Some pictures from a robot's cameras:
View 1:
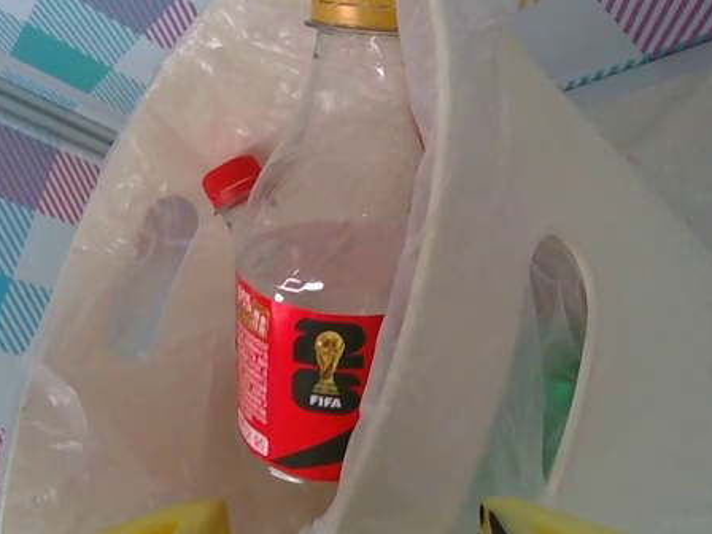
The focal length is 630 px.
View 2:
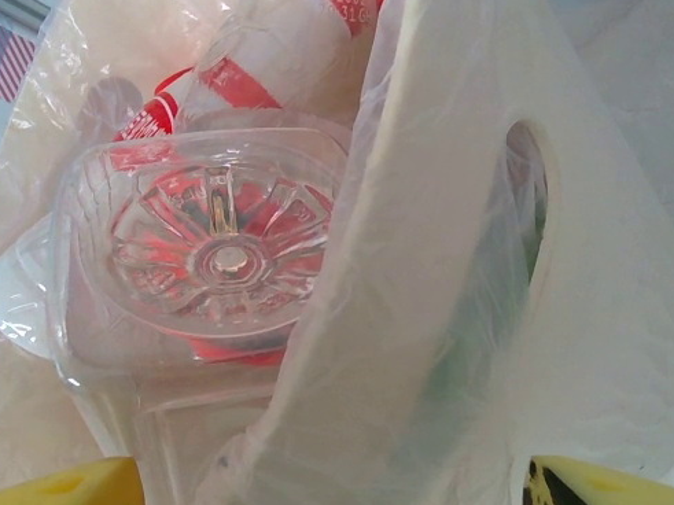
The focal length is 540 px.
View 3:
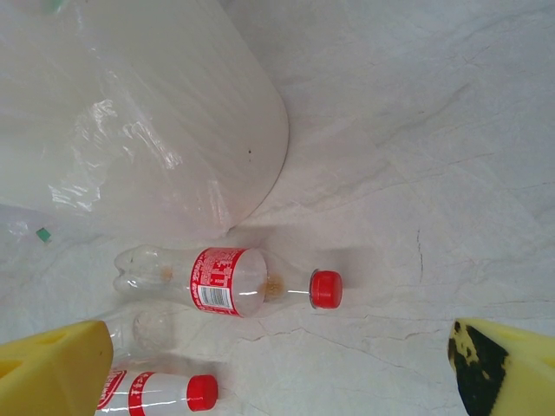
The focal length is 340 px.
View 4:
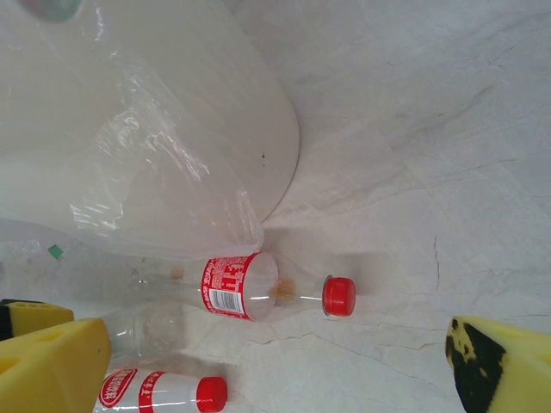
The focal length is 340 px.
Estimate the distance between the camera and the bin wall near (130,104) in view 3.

approx. 7.3 inches

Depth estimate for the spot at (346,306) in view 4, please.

approx. 10.2 inches

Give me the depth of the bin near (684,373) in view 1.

approx. 6.8 inches

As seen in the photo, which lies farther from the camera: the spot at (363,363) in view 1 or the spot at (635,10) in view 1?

the spot at (635,10) in view 1

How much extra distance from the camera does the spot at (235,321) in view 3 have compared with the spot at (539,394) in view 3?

approx. 11.0 inches

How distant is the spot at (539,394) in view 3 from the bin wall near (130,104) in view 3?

approx. 7.8 inches

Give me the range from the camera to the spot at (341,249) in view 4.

approx. 12.3 inches

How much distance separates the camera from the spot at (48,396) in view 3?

approx. 2.7 inches

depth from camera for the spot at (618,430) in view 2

approx. 7.2 inches

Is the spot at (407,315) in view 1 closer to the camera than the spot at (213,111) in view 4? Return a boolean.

true

